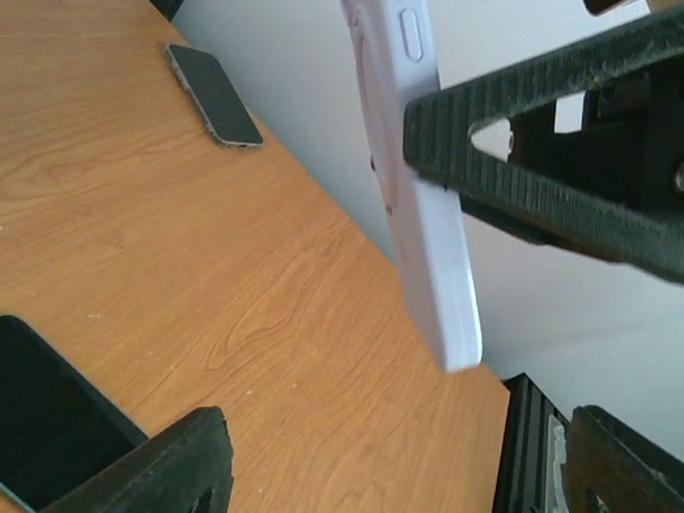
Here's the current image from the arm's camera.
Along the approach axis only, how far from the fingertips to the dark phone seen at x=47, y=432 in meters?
~0.147 meters
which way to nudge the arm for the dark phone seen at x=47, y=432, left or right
Left
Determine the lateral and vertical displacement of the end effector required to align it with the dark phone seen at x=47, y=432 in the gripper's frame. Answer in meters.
Left 0.199 meters / down 0.145 meters
